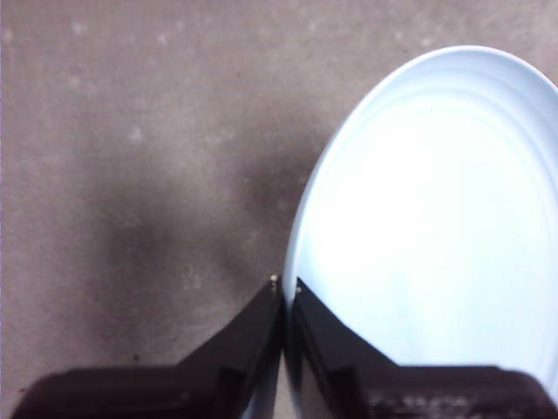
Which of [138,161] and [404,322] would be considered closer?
[404,322]

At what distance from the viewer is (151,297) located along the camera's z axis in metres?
0.316

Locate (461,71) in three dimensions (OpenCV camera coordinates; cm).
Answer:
(7.8, -6.2, 17.7)

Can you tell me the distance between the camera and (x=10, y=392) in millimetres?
268

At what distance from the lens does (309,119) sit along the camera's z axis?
43.9cm

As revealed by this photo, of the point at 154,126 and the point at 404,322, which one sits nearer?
the point at 404,322

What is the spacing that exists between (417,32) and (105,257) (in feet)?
1.608

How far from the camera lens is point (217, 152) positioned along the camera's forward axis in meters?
0.392

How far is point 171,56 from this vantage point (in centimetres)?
43.4

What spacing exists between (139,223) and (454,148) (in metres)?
0.259

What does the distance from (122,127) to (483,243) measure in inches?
12.87

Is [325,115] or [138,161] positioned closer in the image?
[138,161]

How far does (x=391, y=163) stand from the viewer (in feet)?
0.571

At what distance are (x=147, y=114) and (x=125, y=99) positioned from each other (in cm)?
2.8

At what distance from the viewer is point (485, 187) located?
0.655 feet

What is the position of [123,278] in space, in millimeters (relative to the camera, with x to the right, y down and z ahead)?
(-130, 54, 318)

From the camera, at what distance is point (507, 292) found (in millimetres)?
206

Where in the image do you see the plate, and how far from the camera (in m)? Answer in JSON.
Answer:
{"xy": [427, 227], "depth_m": 0.184}
